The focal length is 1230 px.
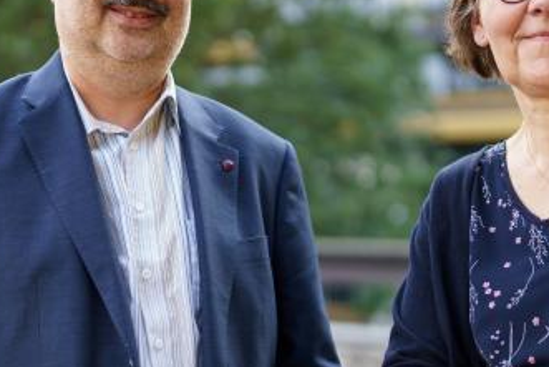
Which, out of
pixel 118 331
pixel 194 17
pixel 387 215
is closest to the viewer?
pixel 118 331

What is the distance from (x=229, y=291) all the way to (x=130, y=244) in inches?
8.6

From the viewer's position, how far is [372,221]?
2456 cm

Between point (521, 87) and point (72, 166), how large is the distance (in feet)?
2.80

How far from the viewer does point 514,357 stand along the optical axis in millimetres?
2191

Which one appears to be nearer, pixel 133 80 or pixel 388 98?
pixel 133 80

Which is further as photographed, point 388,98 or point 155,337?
point 388,98

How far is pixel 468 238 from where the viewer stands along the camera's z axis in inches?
91.9

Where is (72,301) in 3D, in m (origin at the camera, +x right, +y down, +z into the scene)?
(-0.37, 0.21, 2.24)

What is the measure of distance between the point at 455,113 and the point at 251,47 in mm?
17134

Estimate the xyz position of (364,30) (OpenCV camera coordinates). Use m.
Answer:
(1.86, -3.17, 25.76)

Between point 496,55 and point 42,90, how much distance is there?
882 mm

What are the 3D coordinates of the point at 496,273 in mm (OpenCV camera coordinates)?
(406, 164, 2239)

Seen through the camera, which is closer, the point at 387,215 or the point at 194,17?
the point at 194,17

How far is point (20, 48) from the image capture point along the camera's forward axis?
18.9 meters

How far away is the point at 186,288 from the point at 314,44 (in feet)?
73.0

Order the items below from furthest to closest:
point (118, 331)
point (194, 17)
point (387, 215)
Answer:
point (387, 215), point (194, 17), point (118, 331)

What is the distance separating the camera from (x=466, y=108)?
40.2 metres

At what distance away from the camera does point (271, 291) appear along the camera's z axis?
2550 mm

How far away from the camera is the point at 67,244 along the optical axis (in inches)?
89.3

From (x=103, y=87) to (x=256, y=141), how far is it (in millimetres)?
381

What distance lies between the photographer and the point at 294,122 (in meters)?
23.5

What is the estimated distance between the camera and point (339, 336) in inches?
477
